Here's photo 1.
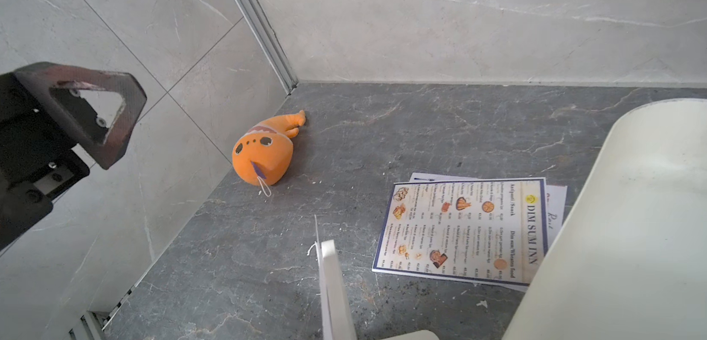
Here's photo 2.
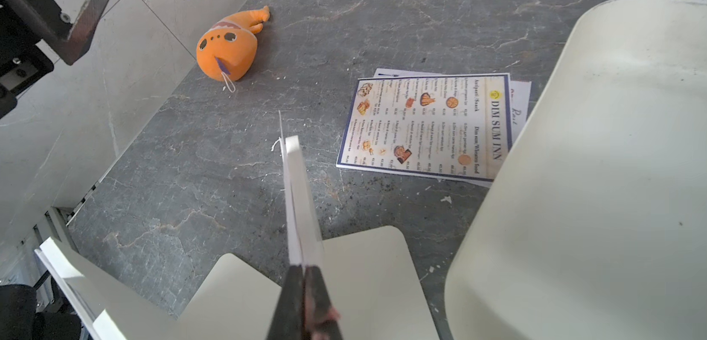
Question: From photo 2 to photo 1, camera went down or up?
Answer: up

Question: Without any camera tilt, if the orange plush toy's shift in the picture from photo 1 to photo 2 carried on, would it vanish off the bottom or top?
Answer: top

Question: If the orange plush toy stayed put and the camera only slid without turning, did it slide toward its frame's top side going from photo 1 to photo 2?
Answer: no

